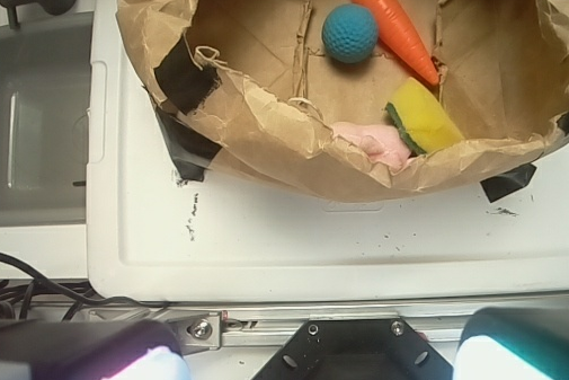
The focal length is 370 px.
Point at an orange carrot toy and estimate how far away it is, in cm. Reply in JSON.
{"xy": [393, 18], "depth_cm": 27.1}
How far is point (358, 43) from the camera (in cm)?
26.0
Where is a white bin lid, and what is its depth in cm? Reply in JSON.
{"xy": [337, 241], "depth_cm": 27.9}
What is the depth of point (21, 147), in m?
0.30
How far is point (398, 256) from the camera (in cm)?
27.8
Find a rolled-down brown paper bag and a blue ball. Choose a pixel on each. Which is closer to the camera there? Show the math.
Rolled-down brown paper bag: pixel (259, 127), depth ≈ 16.6 cm
Blue ball: pixel (350, 34), depth ≈ 25.7 cm
Depths: 16.6 < 25.7
Closer: rolled-down brown paper bag
